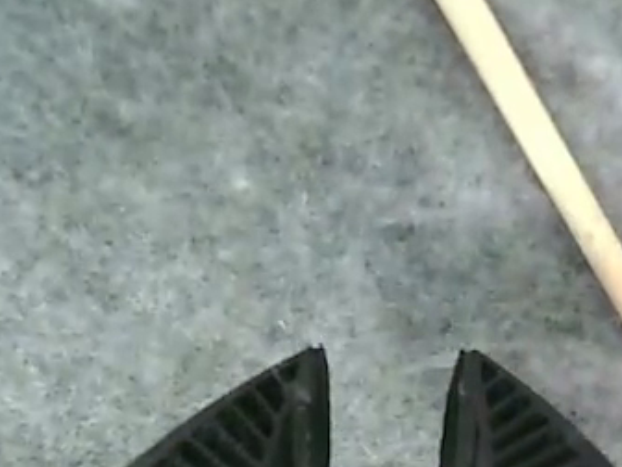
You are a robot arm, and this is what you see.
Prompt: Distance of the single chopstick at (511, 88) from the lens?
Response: I'd estimate 120mm.

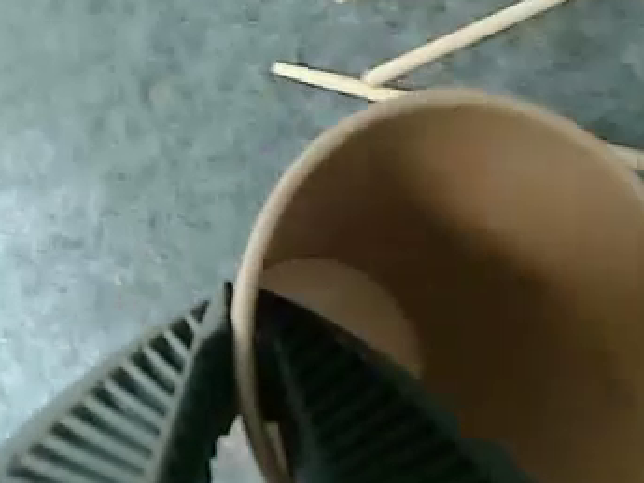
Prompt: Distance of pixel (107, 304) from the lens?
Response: I'd estimate 290mm.

